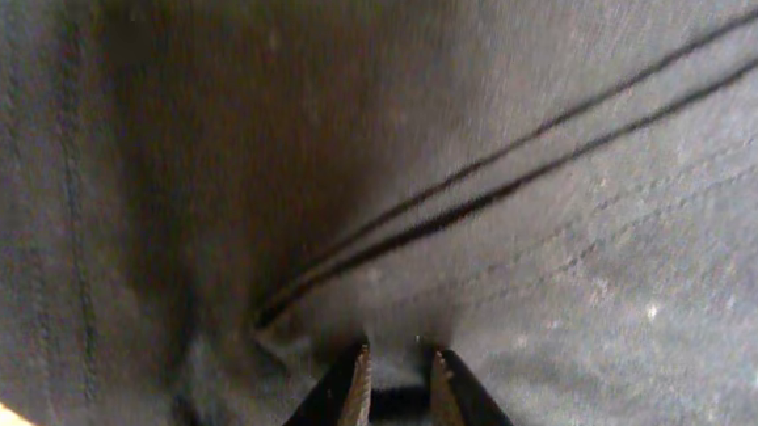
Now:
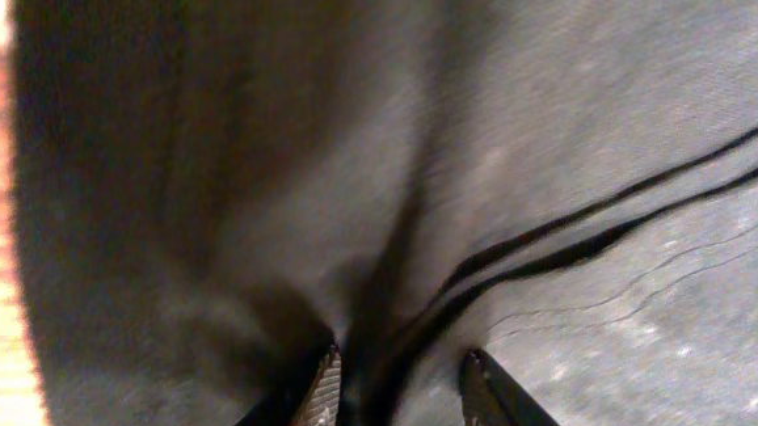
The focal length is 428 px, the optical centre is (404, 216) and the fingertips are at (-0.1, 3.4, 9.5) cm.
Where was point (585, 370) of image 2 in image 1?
[549, 339]
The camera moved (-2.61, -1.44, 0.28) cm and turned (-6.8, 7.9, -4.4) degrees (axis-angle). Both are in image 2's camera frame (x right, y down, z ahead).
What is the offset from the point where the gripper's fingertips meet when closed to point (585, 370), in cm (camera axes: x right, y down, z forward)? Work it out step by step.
In image 1: (549, 339)
Lens distortion: small
With the camera's turn undone = (549, 339) rotated by (6.8, -7.9, 4.4) degrees = (476, 290)
Parallax in x = 476 - 585 = -109 px
Pixels from centre = 476 - 404 = 72 px
Depth = (focal length · move right - pixels from centre · move ahead) / parallax = (428 · (-2.61) - 72 · 0.28) / (-109) = (-1117.08 - 20.16) / (-109) = -1137.24 / (-109) = 10.4 cm
Right of the camera = (x - centre x) · depth / focal length = (585 - 404) · 10.4 / 428 = 4.4 cm
Down from the camera = (y - centre y) · depth / focal length = (370 - 216) · 10.4 / 428 = 3.7 cm
From the fingertips = (right, down, depth) - fingertips = (4.4, 3.7, 10.4) - (-0.1, 3.4, 9.5) = (4.5, 0.3, 0.9) cm
Would the fingertips close on that exact spot? maybe
